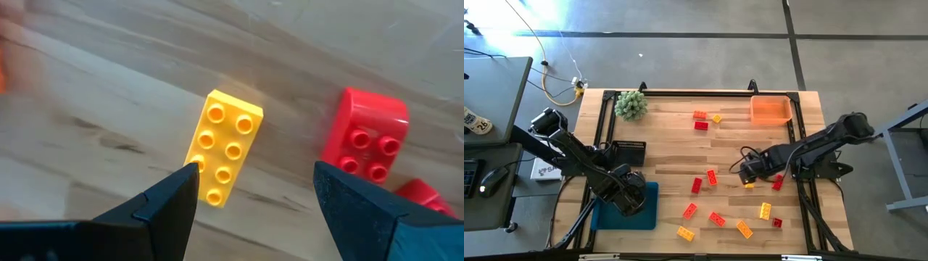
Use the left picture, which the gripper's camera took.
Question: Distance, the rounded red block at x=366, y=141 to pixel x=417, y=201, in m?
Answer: 0.058 meters

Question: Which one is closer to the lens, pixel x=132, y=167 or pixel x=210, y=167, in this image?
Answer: pixel x=210, y=167

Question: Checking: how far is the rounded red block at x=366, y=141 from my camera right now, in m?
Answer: 0.124 meters

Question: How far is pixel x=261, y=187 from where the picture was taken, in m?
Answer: 0.162 meters

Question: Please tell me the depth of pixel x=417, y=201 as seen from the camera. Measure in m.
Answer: 0.141 meters

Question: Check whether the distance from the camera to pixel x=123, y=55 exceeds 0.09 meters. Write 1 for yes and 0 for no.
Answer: 1

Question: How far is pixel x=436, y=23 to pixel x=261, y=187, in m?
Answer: 0.137 meters

